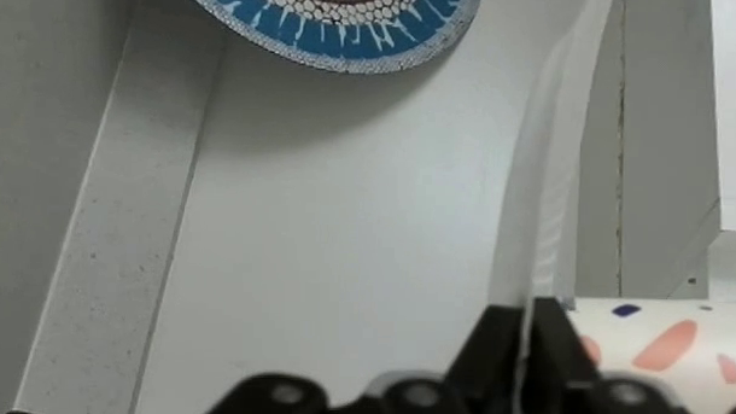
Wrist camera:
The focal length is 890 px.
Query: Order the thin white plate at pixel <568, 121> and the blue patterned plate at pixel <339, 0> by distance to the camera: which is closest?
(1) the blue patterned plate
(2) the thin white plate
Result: (2)
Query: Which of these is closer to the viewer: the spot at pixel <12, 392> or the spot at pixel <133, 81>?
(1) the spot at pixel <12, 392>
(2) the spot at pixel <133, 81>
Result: (1)
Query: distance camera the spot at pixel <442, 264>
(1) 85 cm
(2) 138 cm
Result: (1)
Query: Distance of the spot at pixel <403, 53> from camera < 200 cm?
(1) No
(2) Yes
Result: (2)
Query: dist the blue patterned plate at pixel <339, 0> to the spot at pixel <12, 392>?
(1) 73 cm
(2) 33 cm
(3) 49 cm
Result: (3)
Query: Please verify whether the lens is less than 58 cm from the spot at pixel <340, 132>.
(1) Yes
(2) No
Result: (2)
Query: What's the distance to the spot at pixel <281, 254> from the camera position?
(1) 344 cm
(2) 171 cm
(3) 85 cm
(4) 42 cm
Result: (3)
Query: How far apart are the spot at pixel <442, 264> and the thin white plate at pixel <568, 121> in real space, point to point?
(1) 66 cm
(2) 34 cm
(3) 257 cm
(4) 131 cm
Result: (1)
